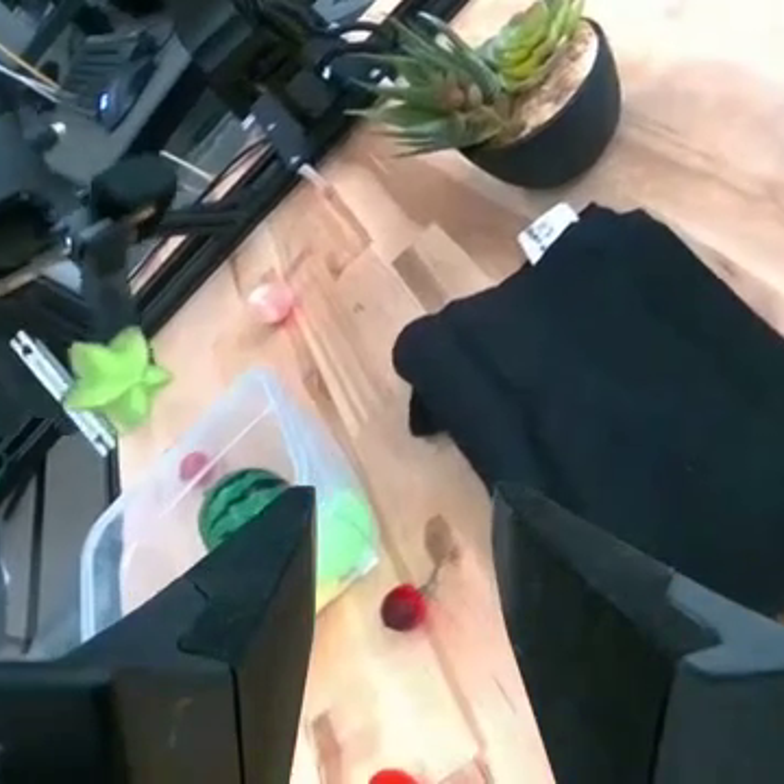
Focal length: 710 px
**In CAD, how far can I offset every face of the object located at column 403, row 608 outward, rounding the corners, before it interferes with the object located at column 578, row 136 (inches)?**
Approximately 9.5 in.

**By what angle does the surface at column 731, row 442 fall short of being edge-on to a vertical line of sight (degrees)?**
Approximately 86 deg.

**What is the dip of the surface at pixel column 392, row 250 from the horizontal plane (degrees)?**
Approximately 0 deg.

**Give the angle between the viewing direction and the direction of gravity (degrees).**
Approximately 50 deg.

